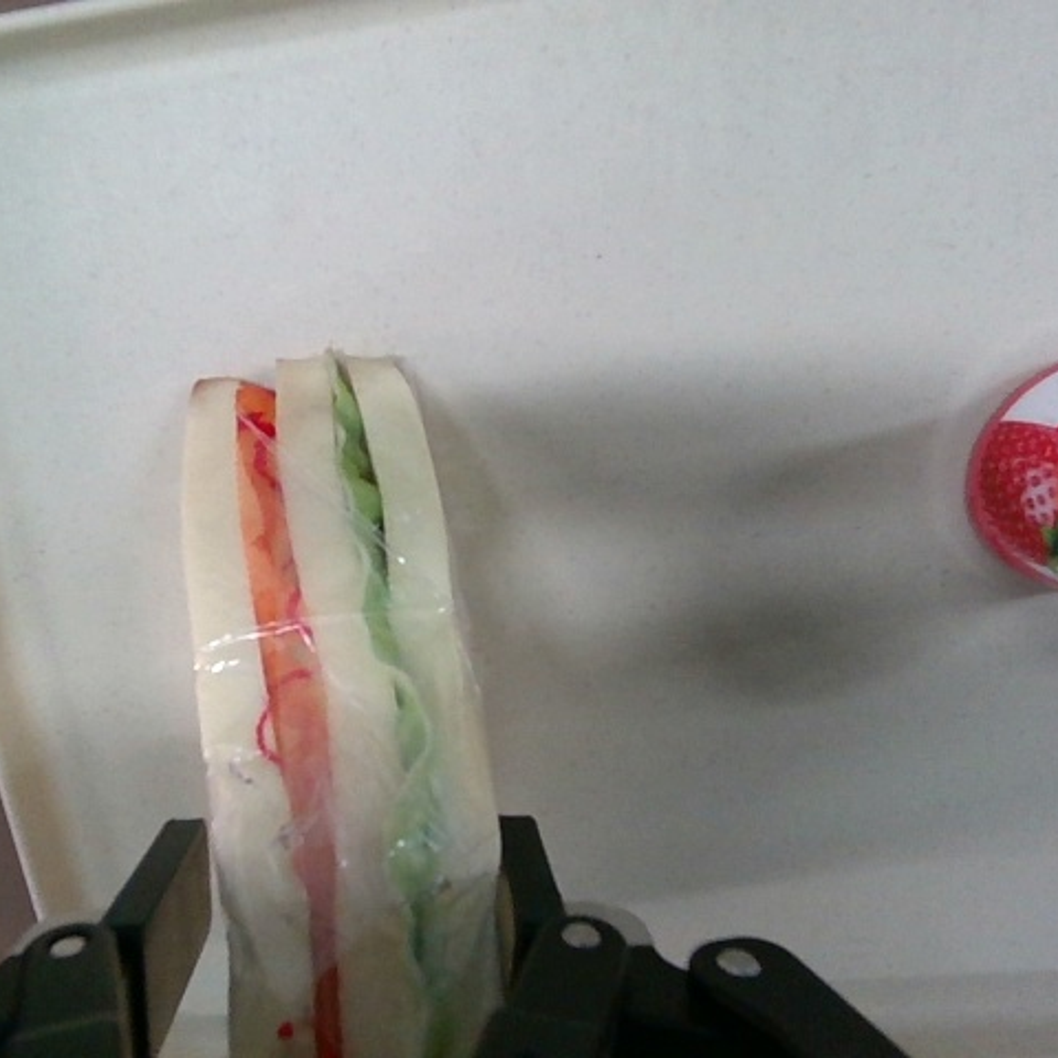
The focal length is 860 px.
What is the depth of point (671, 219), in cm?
17.2
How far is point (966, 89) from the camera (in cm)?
16.1
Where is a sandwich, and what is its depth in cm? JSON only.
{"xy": [336, 730], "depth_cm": 12.9}
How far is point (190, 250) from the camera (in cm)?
18.2
